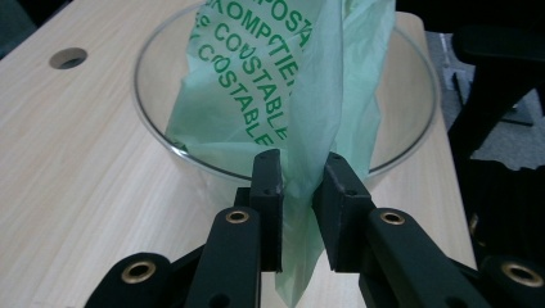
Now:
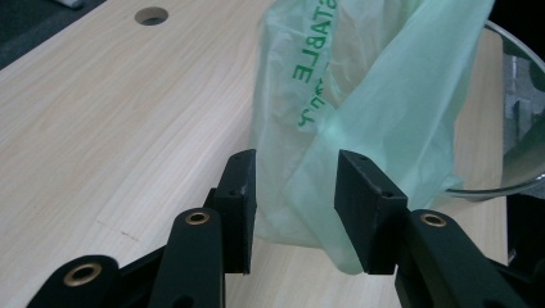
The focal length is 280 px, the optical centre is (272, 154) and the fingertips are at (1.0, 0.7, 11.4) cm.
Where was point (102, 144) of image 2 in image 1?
[29, 210]
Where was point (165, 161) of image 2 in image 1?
[106, 212]
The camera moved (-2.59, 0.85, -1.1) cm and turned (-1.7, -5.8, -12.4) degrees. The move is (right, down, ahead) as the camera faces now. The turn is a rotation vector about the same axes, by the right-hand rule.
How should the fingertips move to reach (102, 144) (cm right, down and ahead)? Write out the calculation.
In image 1: (29, 210)
Lens distortion: small
With the camera's turn undone = (29, 210) rotated by (1.7, 5.8, 12.4) degrees = (70, 151)
Shift in x = 70 − 102 = -32 px
Pixels from centre = 70 − 272 = -202 px
Depth = (focal length × move right − pixels from centre × move ahead) ÷ shift = (280 × (-2.59) − (-202) × (-1.1)) ÷ (-32) = (-725.2 − 222.2) ÷ (-32) = -947.4 ÷ (-32) = 29.6 cm
Right of the camera ≈ -18.2 cm
Down from the camera ≈ -1.1 cm
From the fingertips = (right, down, depth) − fingertips = (-18.2, -1.1, 29.6) − (1.0, 0.7, 11.4) = (-19.2, -1.8, 18.2) cm
Between the fingers? no
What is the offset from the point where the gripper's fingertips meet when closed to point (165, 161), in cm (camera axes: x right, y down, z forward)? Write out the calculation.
In image 1: (106, 212)
Lens distortion: small
With the camera's turn undone = (106, 212) rotated by (1.7, 5.8, 12.4) degrees = (136, 169)
Shift in x = 136 − 165 = -29 px
Pixels from centre = 136 − 272 = -136 px
Depth = (focal length × move right − pixels from centre × move ahead) ÷ shift = (280 × (-2.59) − (-136) × (-1.1)) ÷ (-29) = (-725.2 − 149.6) ÷ (-29) = -874.8 ÷ (-29) = 30.2 cm
Right of the camera ≈ -11.7 cm
Down from the camera ≈ 0.7 cm
From the fingertips = (right, down, depth) − fingertips = (-11.7, 0.7, 30.2) − (1.0, 0.7, 11.4) = (-12.7, 0.0, 18.8) cm
Between the fingers? no
